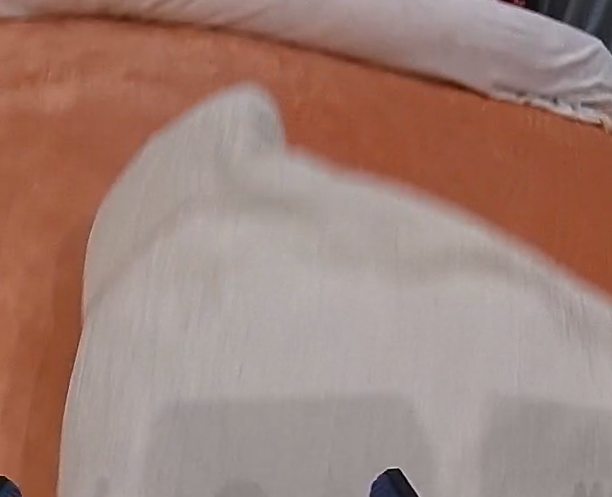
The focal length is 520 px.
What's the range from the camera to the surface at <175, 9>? 77.7 centimetres.
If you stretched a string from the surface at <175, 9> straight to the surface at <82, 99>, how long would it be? 31.8 centimetres.
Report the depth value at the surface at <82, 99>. 55.2 centimetres.
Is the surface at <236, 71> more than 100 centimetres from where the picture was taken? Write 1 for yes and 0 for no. 0
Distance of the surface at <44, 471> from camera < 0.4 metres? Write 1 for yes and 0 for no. 1
